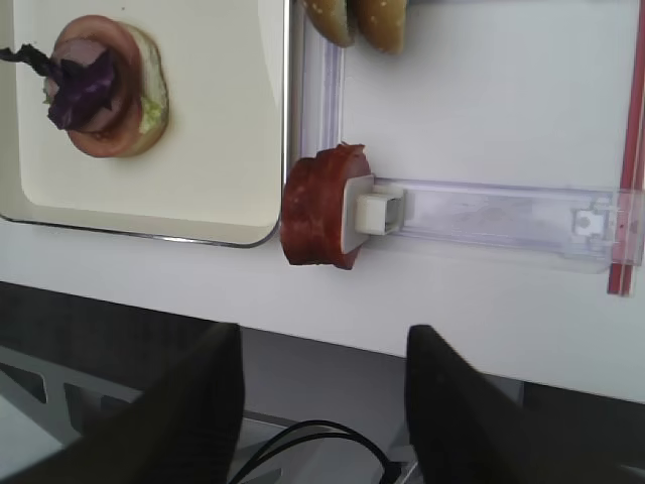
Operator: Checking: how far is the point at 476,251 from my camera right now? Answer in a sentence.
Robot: The point at 476,251 sits 28.2 cm from the camera.
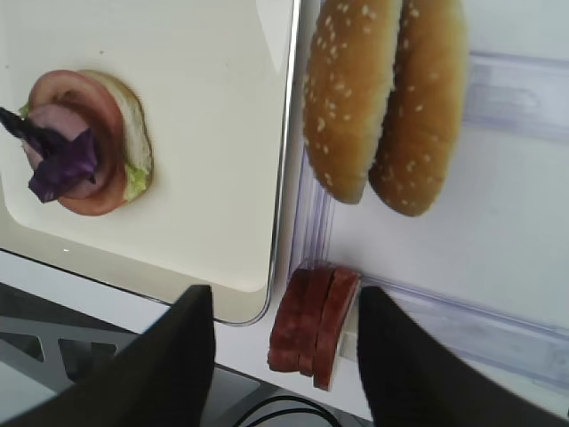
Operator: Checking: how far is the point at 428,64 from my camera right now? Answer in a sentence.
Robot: The point at 428,64 sits 14.1 cm from the camera.
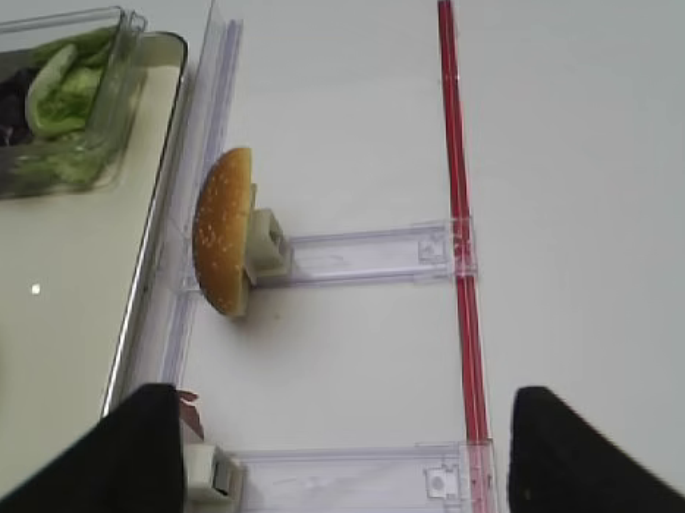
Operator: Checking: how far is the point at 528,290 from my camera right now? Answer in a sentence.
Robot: The point at 528,290 sits 38.8 cm from the camera.
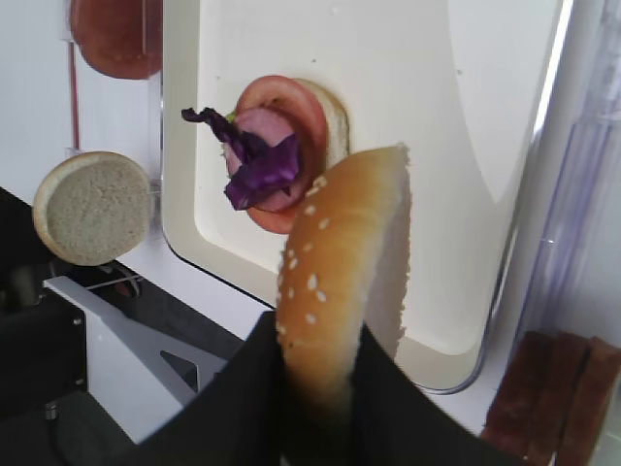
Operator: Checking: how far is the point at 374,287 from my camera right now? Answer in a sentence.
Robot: The point at 374,287 sits 9.4 cm from the camera.
